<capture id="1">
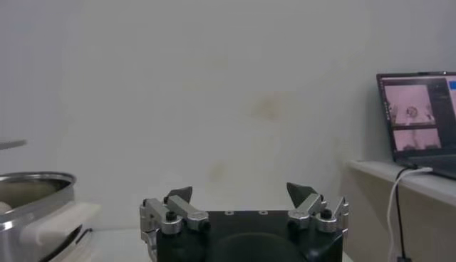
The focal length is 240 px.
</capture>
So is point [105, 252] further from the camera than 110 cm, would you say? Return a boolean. False
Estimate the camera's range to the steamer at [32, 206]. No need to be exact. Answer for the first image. Approx. 26 cm.
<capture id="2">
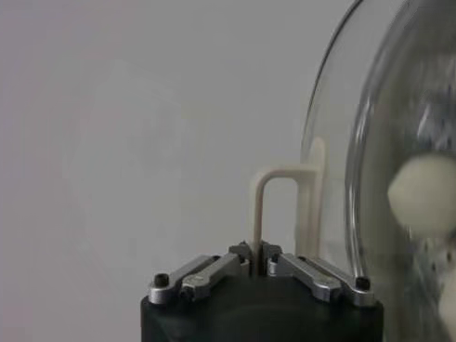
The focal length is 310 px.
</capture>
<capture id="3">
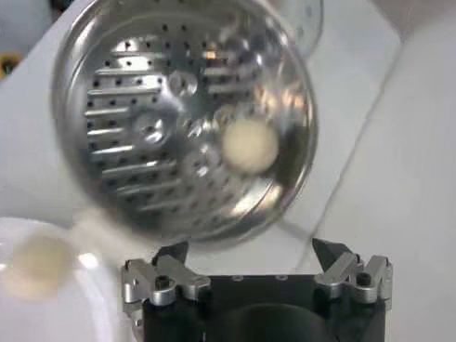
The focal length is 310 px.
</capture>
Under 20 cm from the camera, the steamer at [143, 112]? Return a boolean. False
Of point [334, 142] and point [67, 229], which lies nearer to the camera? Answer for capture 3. Point [67, 229].
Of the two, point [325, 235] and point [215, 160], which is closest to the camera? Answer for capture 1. Point [325, 235].
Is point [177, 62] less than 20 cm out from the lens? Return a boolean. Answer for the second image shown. False
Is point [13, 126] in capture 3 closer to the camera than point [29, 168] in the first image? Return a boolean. True
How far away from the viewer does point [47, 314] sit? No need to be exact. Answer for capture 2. Approx. 54 cm.
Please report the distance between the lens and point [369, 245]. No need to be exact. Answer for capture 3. Approx. 50 cm.
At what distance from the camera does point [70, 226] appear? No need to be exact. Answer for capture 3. Approx. 47 cm.
